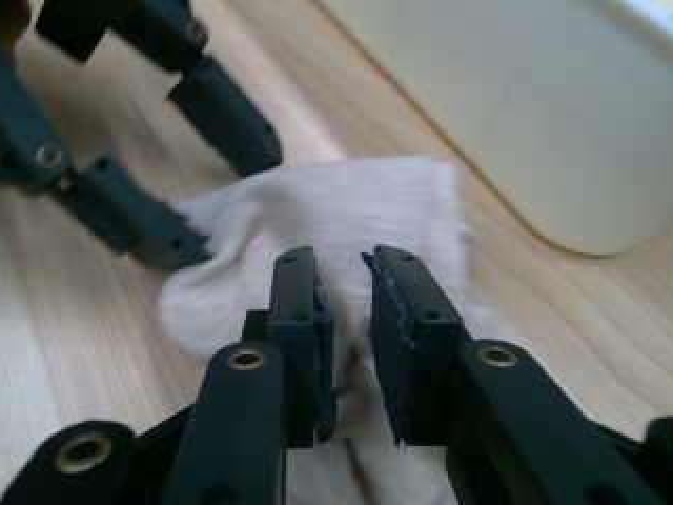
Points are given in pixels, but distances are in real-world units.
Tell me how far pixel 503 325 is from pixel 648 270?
0.204 feet

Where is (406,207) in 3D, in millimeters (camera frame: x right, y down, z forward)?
(19, -12, 124)

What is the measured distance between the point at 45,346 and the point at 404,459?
0.337ft

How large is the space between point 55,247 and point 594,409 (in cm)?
17.2

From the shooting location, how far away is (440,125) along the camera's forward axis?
186 mm

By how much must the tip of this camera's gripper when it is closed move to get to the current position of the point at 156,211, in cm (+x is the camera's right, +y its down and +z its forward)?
(-4.7, -1.9, 0.2)

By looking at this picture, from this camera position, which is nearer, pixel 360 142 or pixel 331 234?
pixel 331 234

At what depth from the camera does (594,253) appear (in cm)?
15.9

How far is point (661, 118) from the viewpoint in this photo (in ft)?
0.375

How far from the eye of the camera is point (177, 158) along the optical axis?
16.7 centimetres

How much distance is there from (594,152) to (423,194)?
0.050 meters

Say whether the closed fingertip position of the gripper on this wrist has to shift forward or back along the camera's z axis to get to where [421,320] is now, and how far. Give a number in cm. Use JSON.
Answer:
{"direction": "back", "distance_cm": 4.5}

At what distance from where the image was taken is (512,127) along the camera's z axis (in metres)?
0.154

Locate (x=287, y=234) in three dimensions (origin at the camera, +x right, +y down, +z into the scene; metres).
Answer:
(-0.012, -0.004, 0.113)

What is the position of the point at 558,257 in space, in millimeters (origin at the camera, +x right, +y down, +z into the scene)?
(77, 2, 165)

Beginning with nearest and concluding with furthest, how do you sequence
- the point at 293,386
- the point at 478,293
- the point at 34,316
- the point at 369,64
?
1. the point at 293,386
2. the point at 34,316
3. the point at 478,293
4. the point at 369,64

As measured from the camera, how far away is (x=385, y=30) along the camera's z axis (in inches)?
7.52

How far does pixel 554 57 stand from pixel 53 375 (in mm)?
164

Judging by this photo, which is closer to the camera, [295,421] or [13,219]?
[295,421]

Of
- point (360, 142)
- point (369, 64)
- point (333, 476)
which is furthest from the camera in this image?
point (369, 64)

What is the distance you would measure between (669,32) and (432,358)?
92mm

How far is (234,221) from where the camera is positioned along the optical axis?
0.116m

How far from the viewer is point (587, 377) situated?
0.466ft

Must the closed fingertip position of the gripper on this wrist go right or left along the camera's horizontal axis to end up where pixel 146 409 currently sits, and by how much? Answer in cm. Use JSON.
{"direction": "left", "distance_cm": 5.2}

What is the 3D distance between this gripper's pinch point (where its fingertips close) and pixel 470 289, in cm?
5.9

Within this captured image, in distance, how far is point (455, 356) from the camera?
67mm

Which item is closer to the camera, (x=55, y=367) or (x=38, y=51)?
(x=55, y=367)
